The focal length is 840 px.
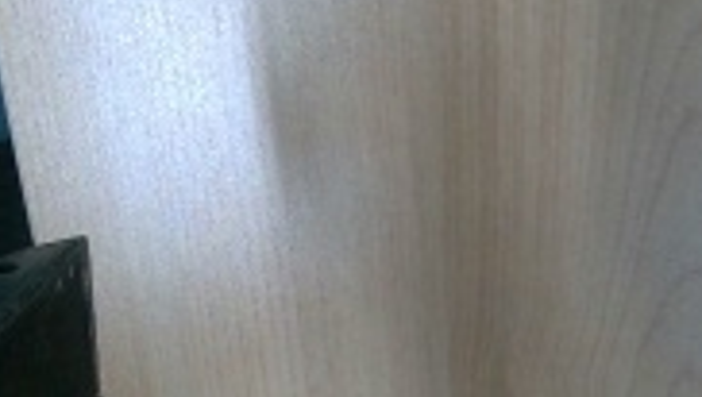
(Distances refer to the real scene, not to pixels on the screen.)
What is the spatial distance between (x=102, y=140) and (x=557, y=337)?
0.309ft

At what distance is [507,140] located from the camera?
0.15 metres

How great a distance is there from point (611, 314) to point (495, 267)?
2.4cm

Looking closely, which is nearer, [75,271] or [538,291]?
[75,271]

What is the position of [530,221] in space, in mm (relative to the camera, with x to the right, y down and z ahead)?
(33, 4, 156)

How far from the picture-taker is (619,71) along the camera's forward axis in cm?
14.8

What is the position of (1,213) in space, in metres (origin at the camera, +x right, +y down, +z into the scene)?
(-0.133, 0.006, 0.318)

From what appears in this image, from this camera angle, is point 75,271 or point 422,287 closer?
point 75,271

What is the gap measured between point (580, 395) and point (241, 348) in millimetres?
68

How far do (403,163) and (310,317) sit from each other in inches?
1.41

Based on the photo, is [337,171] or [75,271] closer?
[75,271]

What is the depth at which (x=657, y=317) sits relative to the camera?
16.0 centimetres

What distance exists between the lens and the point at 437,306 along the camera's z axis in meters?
0.16

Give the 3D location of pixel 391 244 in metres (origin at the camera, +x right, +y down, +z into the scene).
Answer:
(0.008, 0.009, 0.159)

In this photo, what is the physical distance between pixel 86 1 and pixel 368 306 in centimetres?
7.6

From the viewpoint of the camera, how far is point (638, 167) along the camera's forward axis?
15.2 cm

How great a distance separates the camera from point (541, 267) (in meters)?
0.16

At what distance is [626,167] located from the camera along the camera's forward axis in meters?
0.15

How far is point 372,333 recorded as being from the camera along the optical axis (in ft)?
0.54

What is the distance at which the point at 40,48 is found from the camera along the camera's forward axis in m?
0.15

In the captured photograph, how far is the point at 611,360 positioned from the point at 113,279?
3.89 inches
